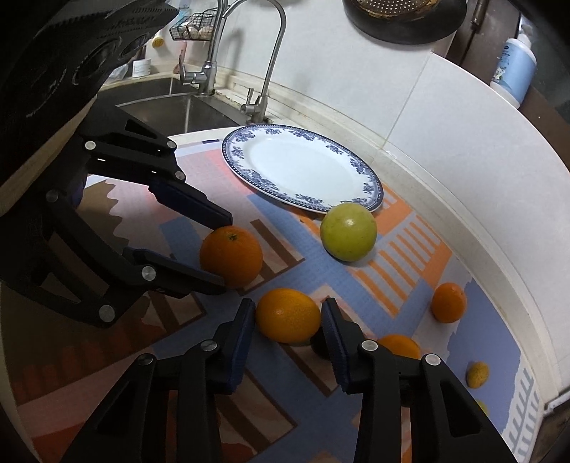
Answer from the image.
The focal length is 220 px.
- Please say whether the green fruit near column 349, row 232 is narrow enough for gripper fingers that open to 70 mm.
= yes
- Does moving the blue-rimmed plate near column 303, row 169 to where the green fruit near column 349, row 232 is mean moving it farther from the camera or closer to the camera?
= closer
